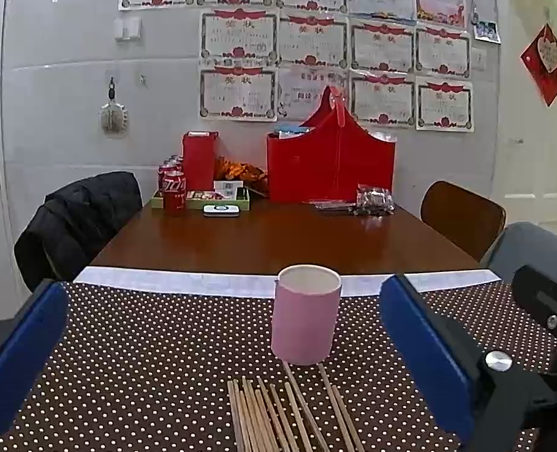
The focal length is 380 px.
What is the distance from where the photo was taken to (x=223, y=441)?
1.096 feet

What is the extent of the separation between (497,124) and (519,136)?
239mm

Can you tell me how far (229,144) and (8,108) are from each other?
36.56 inches

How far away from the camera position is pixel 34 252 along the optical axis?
2.275 ft

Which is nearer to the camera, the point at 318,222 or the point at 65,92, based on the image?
the point at 318,222

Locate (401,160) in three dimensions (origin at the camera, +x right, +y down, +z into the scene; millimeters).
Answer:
(487, -241, 1413)

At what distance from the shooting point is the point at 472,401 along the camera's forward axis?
70mm

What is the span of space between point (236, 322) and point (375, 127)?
104.9 centimetres

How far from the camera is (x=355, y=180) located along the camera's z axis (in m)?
1.204

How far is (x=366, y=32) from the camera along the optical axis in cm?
124.6

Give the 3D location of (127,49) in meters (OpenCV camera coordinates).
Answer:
(-0.534, -0.632, 1.174)

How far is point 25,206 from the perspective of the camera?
51.74 inches

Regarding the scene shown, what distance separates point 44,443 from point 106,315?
0.261m

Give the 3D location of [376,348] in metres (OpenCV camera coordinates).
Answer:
(0.140, 0.173, 0.501)

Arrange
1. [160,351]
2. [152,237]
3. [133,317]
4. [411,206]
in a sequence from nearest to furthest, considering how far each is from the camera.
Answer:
1. [160,351]
2. [133,317]
3. [152,237]
4. [411,206]

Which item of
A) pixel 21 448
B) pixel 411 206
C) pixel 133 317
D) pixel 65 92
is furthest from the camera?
pixel 411 206

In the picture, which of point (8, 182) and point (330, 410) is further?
point (8, 182)

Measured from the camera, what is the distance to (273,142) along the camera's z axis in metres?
1.157

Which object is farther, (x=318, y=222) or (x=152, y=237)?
(x=318, y=222)

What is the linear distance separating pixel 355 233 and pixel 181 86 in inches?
31.32

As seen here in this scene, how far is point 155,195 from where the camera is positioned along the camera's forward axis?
44.05 inches

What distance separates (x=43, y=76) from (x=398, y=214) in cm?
137.3

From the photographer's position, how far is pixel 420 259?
0.812 m
